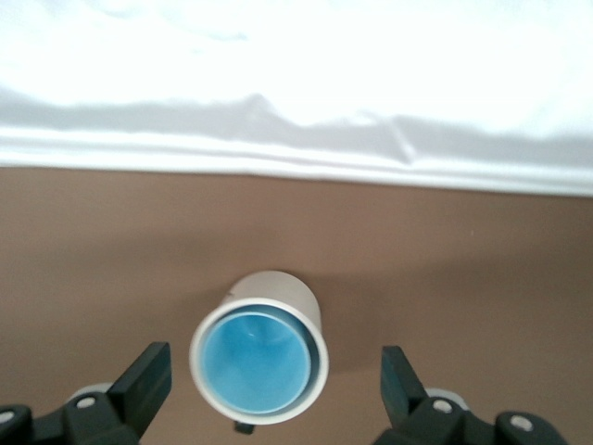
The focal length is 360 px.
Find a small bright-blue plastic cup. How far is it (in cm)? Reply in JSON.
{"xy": [256, 356], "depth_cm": 28.7}
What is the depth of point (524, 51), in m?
0.28
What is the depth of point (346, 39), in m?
0.28
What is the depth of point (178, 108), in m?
0.30
